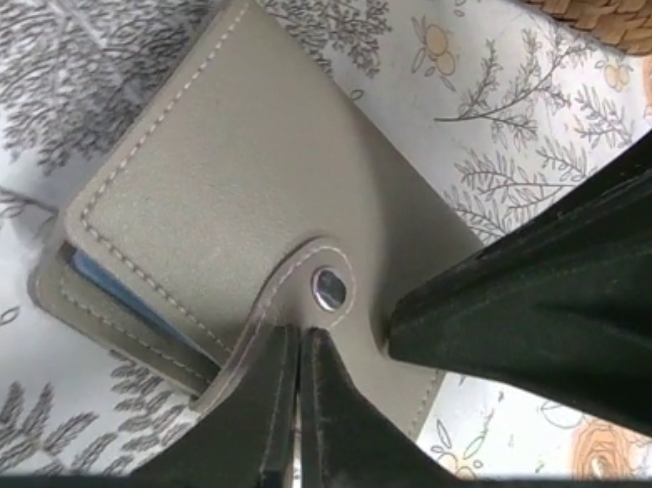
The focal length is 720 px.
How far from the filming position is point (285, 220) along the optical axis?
15.6cm

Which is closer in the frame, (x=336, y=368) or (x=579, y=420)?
(x=336, y=368)

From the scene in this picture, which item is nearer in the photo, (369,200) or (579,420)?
(369,200)

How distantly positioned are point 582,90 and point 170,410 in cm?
20.2

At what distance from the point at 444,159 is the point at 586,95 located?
0.090 m

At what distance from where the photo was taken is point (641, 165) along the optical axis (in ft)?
0.485

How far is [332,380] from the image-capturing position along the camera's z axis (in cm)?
11.0

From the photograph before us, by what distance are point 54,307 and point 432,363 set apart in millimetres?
86

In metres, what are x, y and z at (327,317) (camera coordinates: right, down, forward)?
(0.000, 0.016, 0.159)

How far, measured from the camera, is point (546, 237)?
0.497 feet

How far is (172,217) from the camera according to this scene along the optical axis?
0.454ft

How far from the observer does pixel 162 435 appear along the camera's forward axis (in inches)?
5.99

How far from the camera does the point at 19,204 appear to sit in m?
0.137

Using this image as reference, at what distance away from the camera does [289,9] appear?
0.185 metres

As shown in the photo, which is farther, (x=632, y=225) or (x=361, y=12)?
(x=361, y=12)

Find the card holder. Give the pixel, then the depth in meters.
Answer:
(235, 177), 0.149 meters

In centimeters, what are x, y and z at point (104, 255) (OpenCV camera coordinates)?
(-4.0, 0.2, 12.8)

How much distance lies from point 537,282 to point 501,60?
0.115m
